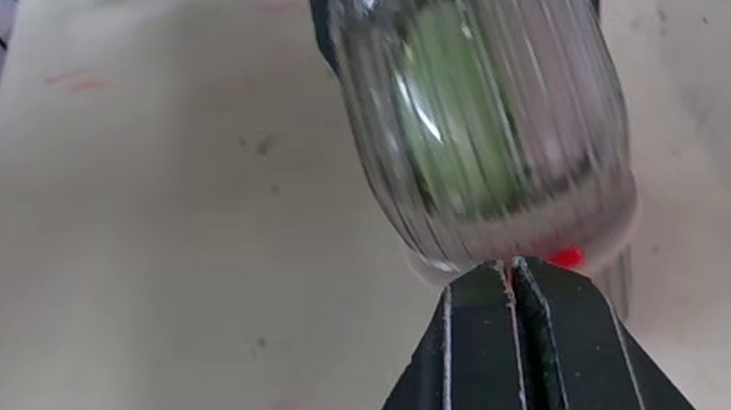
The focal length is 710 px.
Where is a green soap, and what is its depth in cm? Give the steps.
Pixel: (453, 114)
Edge pixels: (428, 8), (480, 216)
Apparent span = √((480 − 428)² + (216 − 8)²) = 214 px
Actual span ≈ 3.9 cm
Depth = focal length × actual span ÷ apparent span = 710 × 3.9 ÷ 214 = 12.9 cm
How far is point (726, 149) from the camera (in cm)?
21.5
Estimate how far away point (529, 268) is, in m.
0.090
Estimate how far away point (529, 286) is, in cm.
8.4
